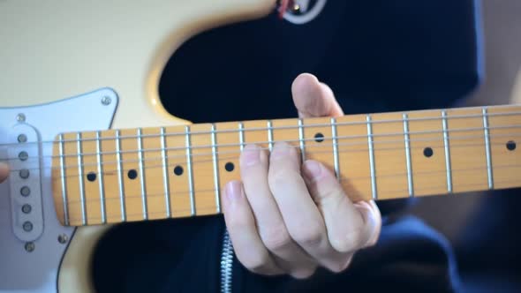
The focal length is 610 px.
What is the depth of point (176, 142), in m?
0.35
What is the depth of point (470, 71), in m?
0.53
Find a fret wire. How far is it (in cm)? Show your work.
Location: (142, 175)
Edges: (139, 128), (146, 219)
Apparent span = sqrt((146 - 139)^2 + (219 - 128)^2) = 91 px
Real span ≈ 5.3 cm
Distance from the camera = focal length * real span / apparent span = 610 * 5.3 / 91 = 35.5 cm
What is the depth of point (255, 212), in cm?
34.7
